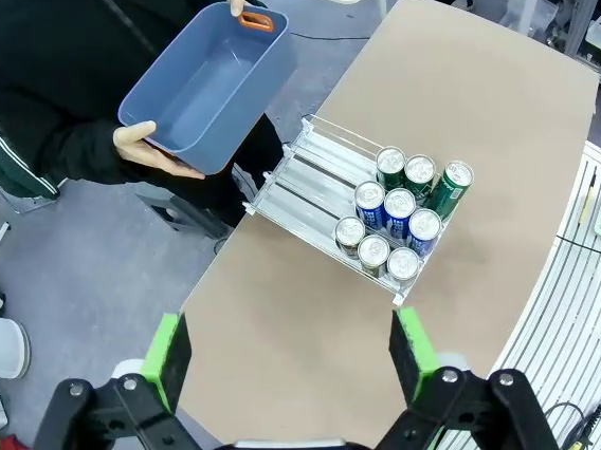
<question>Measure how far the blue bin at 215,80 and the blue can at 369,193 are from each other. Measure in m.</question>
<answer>0.336 m</answer>
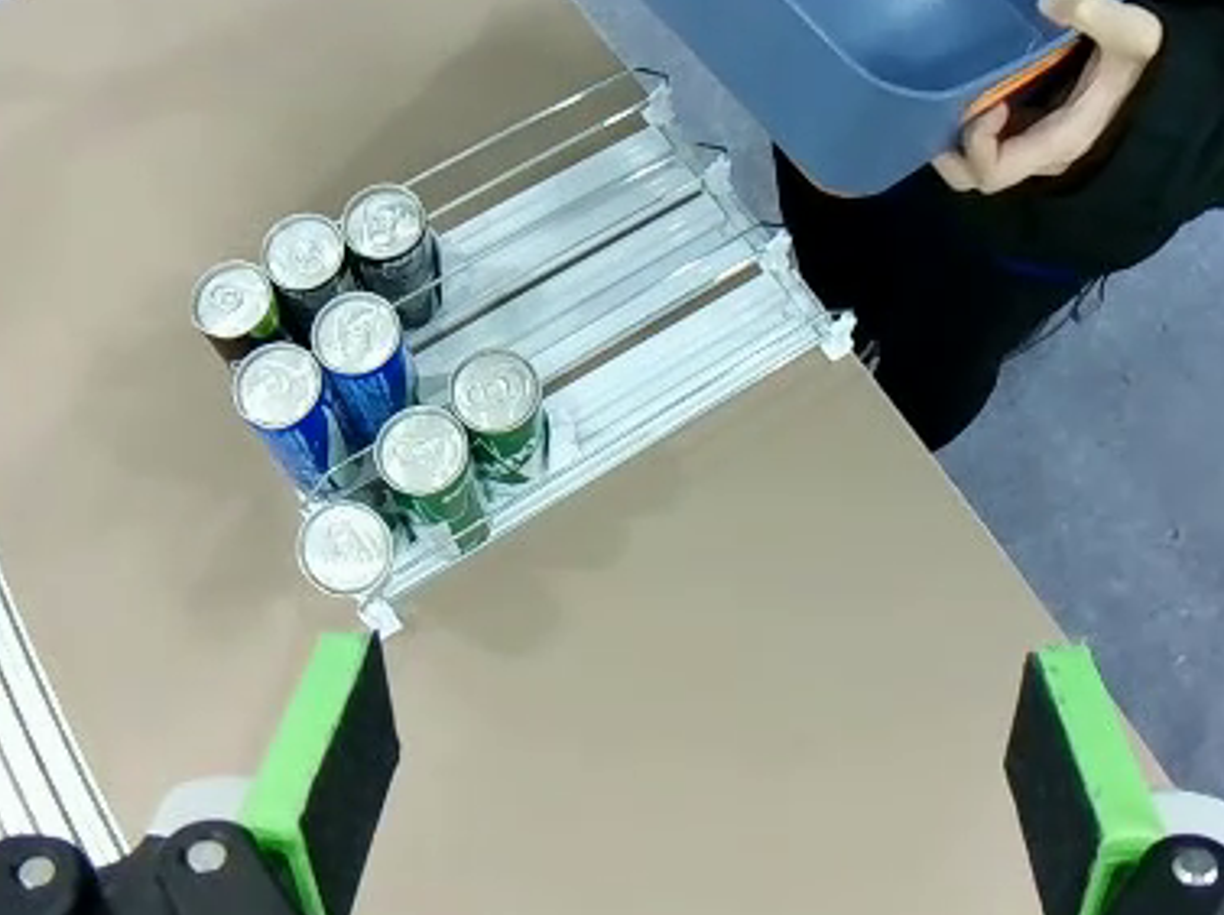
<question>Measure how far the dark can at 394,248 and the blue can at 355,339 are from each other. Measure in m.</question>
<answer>0.072 m</answer>
